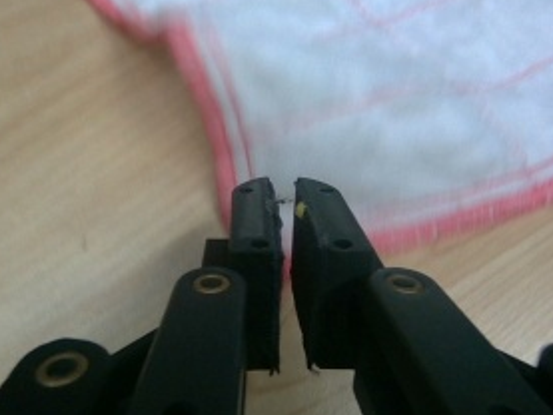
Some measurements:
What distance is the cloth @ x=436, y=82 from the camera at in cm? Reply in plain English.
I'd say 15.8 centimeters.
How far off is the spot at pixel x=2, y=176 from whoever took this picture in cm? Reply in plain English.
Approximately 13.2 centimeters.
What's the distance from my viewpoint to the spot at pixel x=122, y=284 in cm? Reply in plain English.
Somewhere near 12.0 centimeters.
More than 20 centimeters between the camera and the spot at pixel x=148, y=220? (Y/N)
N.
Does the spot at pixel x=32, y=230 lie beyond 8 centimeters of the camera? (Y/N)
Y.
Depth to the spot at pixel x=420, y=252, please. (in cm) Reply in plain English.
Somewhere near 13.2 centimeters.
Guess how far the spot at pixel x=72, y=320 is from the lens. (in cm) Reply in plain English.
I'd say 11.5 centimeters.
Between the spot at pixel x=32, y=230 and the cloth @ x=436, y=82, how far is it in cm? Reply in plain English.
Roughly 14.4 centimeters in a straight line.
